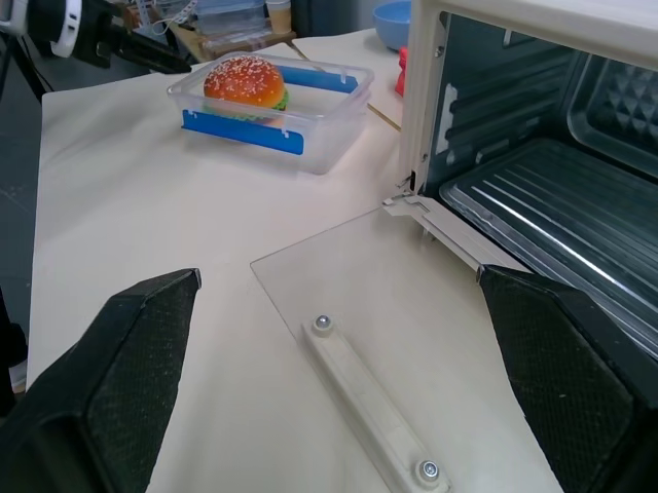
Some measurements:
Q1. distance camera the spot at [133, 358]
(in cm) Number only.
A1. 6.7

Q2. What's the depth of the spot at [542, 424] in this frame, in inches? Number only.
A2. 3.0

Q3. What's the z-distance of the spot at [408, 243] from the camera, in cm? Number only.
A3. 33.3

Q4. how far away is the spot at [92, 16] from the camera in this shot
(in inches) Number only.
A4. 14.9

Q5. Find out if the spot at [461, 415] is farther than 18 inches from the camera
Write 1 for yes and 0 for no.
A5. 0

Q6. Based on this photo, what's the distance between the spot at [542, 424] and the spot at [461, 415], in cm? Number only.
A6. 17.0

